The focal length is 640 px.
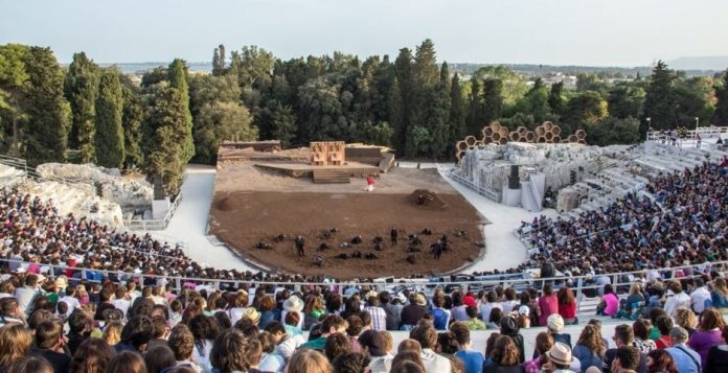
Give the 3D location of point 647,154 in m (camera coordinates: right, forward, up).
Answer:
(15.92, 35.66, 1.82)

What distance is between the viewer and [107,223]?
28453 millimetres

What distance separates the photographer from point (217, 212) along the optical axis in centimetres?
3316

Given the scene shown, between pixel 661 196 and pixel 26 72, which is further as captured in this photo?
pixel 26 72

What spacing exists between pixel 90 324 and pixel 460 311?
19.5 ft

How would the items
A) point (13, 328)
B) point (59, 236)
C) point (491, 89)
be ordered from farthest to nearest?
point (491, 89), point (59, 236), point (13, 328)

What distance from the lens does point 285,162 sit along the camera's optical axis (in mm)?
44500

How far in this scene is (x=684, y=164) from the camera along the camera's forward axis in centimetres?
3139

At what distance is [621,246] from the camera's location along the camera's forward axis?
21797 millimetres

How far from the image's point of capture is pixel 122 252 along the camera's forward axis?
22.2 m

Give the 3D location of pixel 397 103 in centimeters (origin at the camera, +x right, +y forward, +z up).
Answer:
(284, 5309, 690)

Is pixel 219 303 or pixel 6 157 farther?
pixel 6 157

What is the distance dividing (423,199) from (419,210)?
1137 millimetres

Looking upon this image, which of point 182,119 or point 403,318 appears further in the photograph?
point 182,119

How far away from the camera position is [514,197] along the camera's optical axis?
119ft

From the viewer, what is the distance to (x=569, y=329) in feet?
34.2

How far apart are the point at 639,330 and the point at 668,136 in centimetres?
3442

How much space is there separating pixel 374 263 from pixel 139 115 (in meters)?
26.2

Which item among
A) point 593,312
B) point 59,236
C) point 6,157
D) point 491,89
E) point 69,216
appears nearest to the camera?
point 593,312

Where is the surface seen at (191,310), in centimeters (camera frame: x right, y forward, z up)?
(-241, 891, -174)

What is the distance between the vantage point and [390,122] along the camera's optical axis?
53781 millimetres

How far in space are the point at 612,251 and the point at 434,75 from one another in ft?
113

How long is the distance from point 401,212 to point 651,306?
70.8ft
